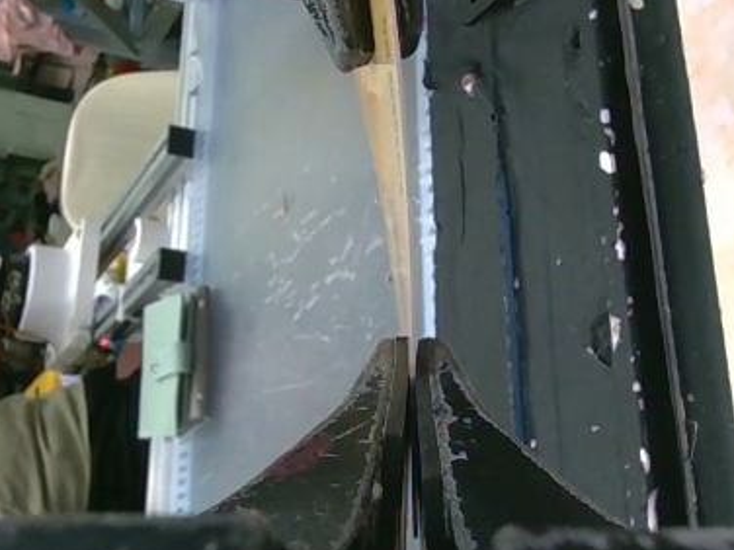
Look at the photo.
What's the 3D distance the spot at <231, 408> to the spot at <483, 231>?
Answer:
0.306 m
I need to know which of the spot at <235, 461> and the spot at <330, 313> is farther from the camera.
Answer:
the spot at <235, 461>
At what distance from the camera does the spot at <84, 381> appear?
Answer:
1.058 m
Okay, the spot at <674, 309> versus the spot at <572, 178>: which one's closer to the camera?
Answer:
the spot at <674, 309>
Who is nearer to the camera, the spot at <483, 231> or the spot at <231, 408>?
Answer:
the spot at <483, 231>
